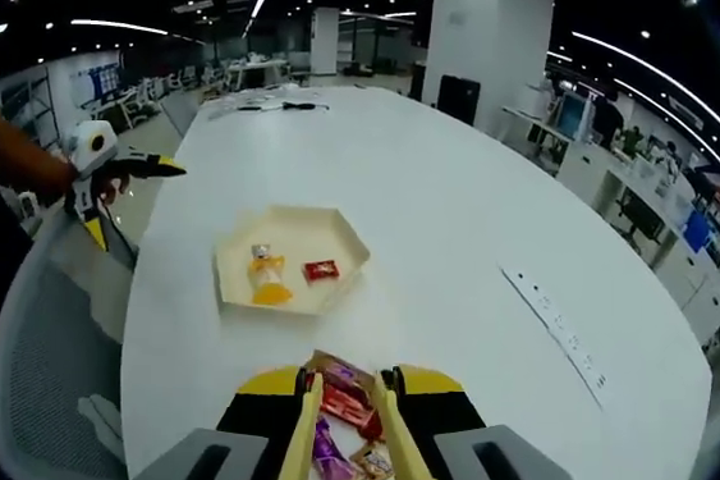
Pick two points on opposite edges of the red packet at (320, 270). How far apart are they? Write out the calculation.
True span ≈ 4.6 cm
Edges: (303, 274), (337, 267)
Apparent span = √((337 − 303)² + (274 − 267)²) = 35 px
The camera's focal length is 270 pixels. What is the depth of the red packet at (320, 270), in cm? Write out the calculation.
Distance from the camera = focal length × true span / apparent span = 270 × 4.6 / 35 = 35.5 cm
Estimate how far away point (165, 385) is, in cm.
22.6
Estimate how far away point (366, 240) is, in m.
0.428
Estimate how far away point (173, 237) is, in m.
0.405
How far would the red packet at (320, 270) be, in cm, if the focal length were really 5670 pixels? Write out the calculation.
Distance from the camera = focal length × true span / apparent span = 5670 × 4.6 / 35 = 745.2 cm
